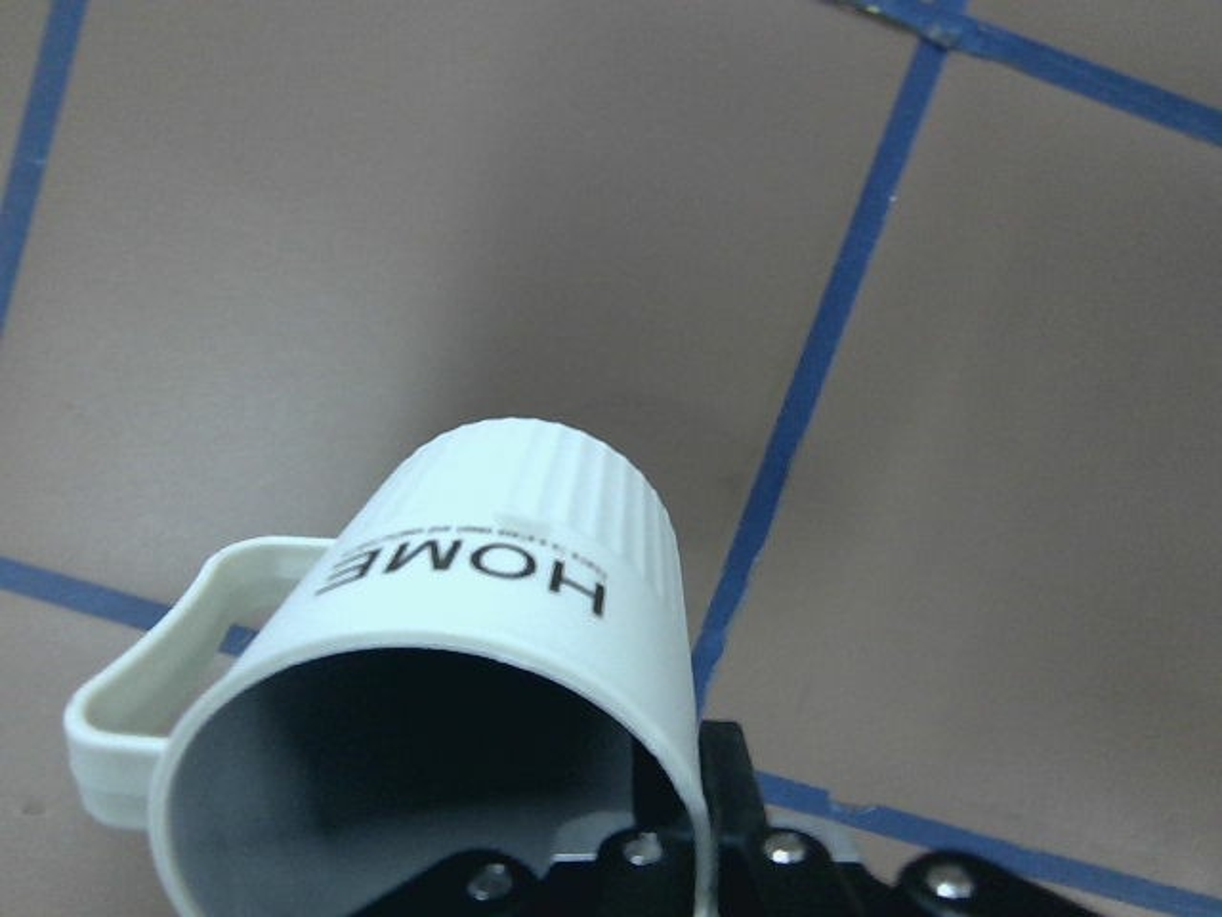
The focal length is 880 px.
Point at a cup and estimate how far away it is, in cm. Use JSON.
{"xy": [464, 667], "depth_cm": 22.1}
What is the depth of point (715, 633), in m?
0.278
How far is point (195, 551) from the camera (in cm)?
26.9
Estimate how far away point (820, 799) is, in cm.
28.6
